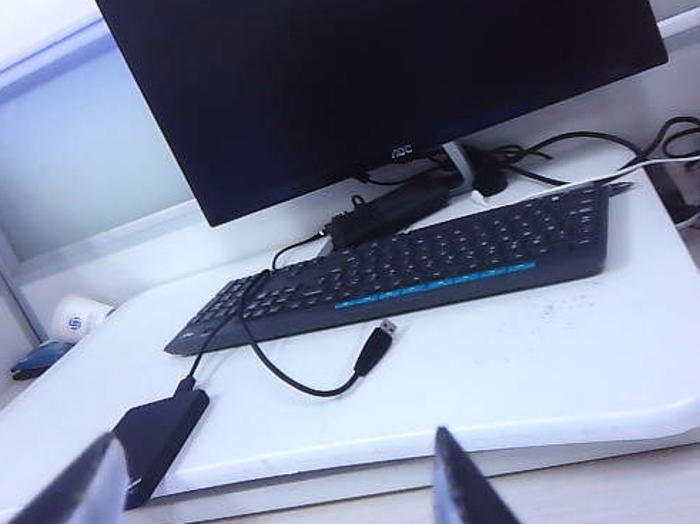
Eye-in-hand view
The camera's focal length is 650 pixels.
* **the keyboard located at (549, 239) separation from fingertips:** 18 in
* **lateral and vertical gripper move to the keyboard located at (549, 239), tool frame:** 6 in right and 9 in down
